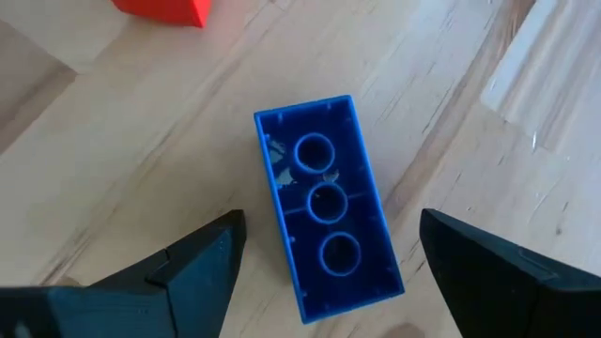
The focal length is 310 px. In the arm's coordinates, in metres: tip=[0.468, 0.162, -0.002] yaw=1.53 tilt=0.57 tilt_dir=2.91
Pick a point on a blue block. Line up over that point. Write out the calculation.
Blue block: pixel (328, 216)
Where the gripper would land: (336, 222)
Gap right in the picture ≈ -0.007 m
Gap up in the picture ≈ 0.001 m
Picture right, in the arm's axes = (cos(yaw), sin(yaw)) = (cos(1.53), sin(1.53)) = (0.041, 0.999)
Picture up, in the arm's axes = (-sin(yaw), cos(yaw)) = (-0.999, 0.041)
Move = gap right × picture right + gap up × picture up = -0.007 × (0.041, 0.999) + 0.001 × (-0.999, 0.041) = (-0.001, -0.007) m
New position = tip + move = (0.468, 0.162) + (-0.001, -0.007) = (0.467, 0.155) m
Distance to move = √((-0.001)² + (-0.007)²) = 0.007 m
Lined up to begin with (within 0.02 m)? 0.007 < 0.02, so yes
